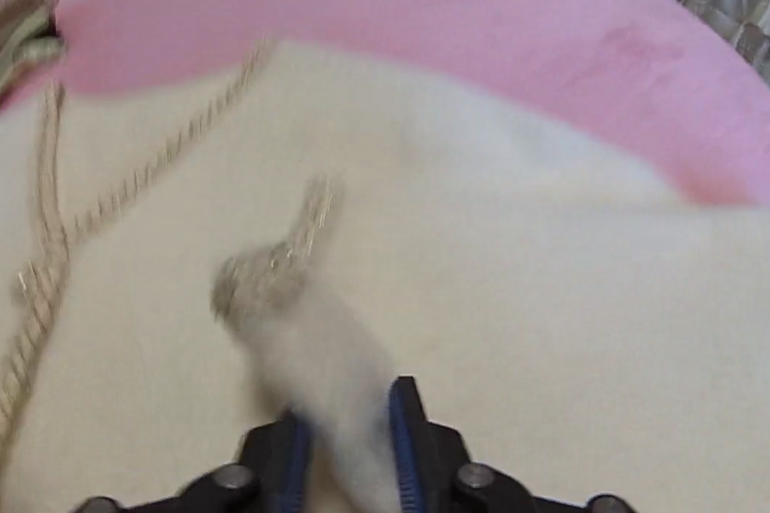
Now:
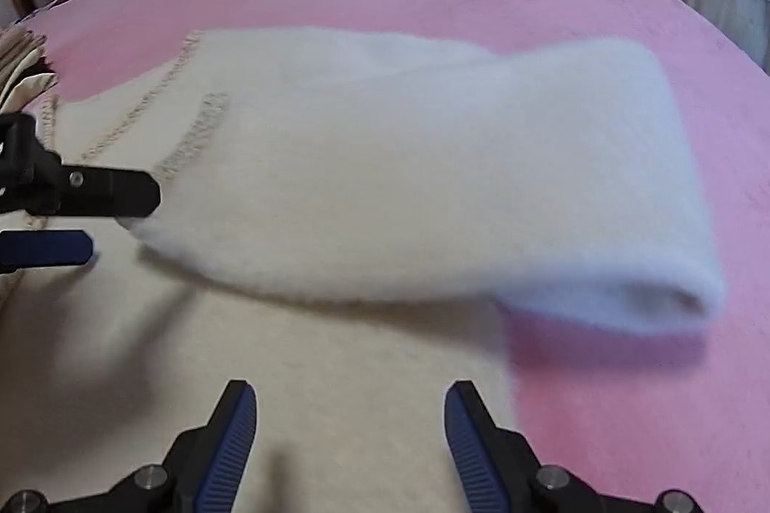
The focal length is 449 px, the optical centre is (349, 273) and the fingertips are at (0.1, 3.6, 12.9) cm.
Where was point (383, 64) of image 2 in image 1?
[537, 163]
